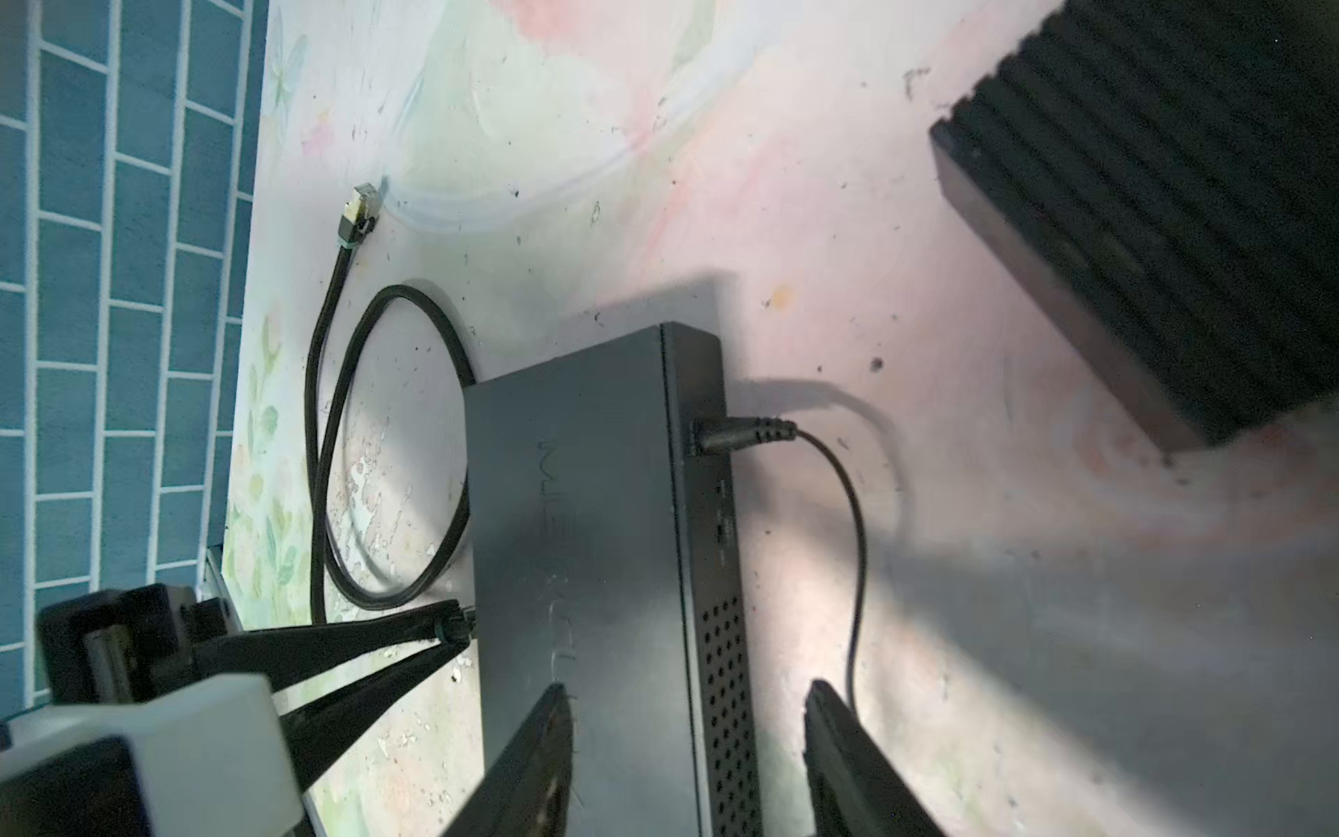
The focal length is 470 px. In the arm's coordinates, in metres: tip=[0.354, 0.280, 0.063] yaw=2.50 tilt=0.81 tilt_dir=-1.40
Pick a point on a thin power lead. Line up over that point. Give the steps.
Thin power lead: at (731, 434)
Going straight down, the gripper lands at: (780, 637)
Error right in the image ~ -0.003 m
Error up in the image ~ 0.053 m
Image right, in the arm's axes = (cos(yaw), sin(yaw)) = (cos(2.50), sin(2.50)) = (-0.801, 0.598)
Image up, in the arm's axes = (-sin(yaw), cos(yaw)) = (-0.598, -0.801)
Move = error right * image right + error up * image up = -0.003 * (-0.801, 0.598) + 0.053 * (-0.598, -0.801) = (-0.029, -0.044) m
Goal = tip + move = (0.354, 0.280) + (-0.029, -0.044) = (0.325, 0.236) m
Distance to move = sqrt((-0.029)**2 + (-0.044)**2) = 0.053 m
Lined up to begin with (within 0.02 m)? 0.053 >= 0.02, so no
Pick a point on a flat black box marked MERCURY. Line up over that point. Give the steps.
Flat black box marked MERCURY: at (595, 508)
Going straight down, the gripper lands at: (780, 637)
Error right in the image ~ -0.044 m
Error up in the image ~ 0.033 m
Image right, in the arm's axes = (cos(yaw), sin(yaw)) = (cos(2.50), sin(2.50)) = (-0.801, 0.598)
Image up, in the arm's axes = (-sin(yaw), cos(yaw)) = (-0.598, -0.801)
Move = error right * image right + error up * image up = -0.044 * (-0.801, 0.598) + 0.033 * (-0.598, -0.801) = (0.016, -0.053) m
Goal = tip + move = (0.354, 0.280) + (0.016, -0.053) = (0.370, 0.227) m
Distance to move = sqrt(0.016**2 + (-0.053)**2) = 0.055 m
Lined up to begin with (within 0.02 m)? 0.055 >= 0.02, so no
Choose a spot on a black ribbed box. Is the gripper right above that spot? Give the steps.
Black ribbed box: at (1174, 181)
Going straight down, the gripper lands at: (780, 637)
Error right in the image ~ 0.076 m
Error up in the image ~ 0.083 m
Image right, in the arm's axes = (cos(yaw), sin(yaw)) = (cos(2.50), sin(2.50)) = (-0.801, 0.598)
Image up, in the arm's axes = (-sin(yaw), cos(yaw)) = (-0.598, -0.801)
Move = error right * image right + error up * image up = 0.076 * (-0.801, 0.598) + 0.083 * (-0.598, -0.801) = (-0.111, -0.021) m
Goal = tip + move = (0.354, 0.280) + (-0.111, -0.021) = (0.243, 0.259) m
Distance to move = sqrt((-0.111)**2 + (-0.021)**2) = 0.113 m
Lined up (within 0.02 m)? 0.113 >= 0.02, so no
